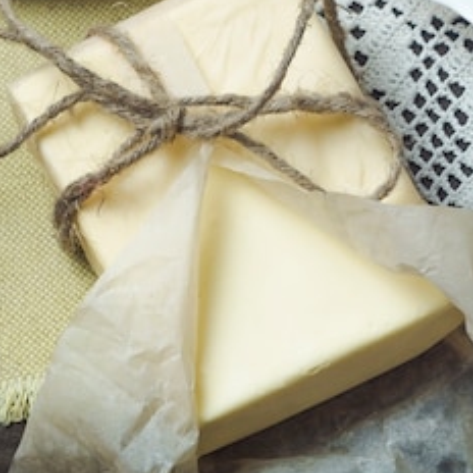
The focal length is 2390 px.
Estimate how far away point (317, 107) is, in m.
0.615
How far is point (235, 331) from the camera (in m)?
0.608
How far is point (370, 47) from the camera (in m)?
0.676
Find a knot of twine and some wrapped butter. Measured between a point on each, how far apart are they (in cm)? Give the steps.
Knot of twine: pixel (155, 98), depth ≈ 61.6 cm
Wrapped butter: pixel (247, 235), depth ≈ 61.6 cm
Gap in the image plane ≈ 4.2 cm
Depth gap = 61.6 - 61.6 = 0.0 cm
Distance = sqrt(gap in the image plane^2 + depth gap^2) = sqrt(4.2^2 + 0.0^2) = 4.2 cm
